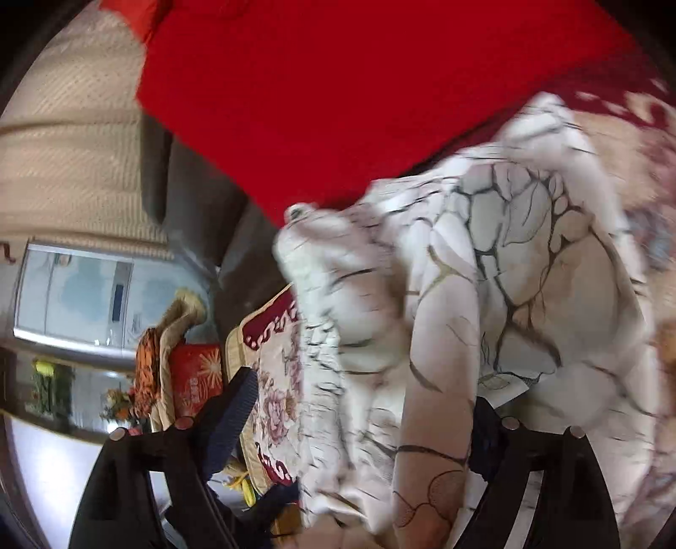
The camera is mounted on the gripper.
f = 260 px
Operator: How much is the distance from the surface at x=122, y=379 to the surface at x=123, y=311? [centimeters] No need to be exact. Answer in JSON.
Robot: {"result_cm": 35}
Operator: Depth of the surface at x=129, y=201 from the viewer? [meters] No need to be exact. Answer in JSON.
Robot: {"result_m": 0.61}
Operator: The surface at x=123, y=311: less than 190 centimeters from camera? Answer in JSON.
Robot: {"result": true}
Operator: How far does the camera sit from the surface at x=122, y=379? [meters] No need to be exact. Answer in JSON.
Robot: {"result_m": 0.86}
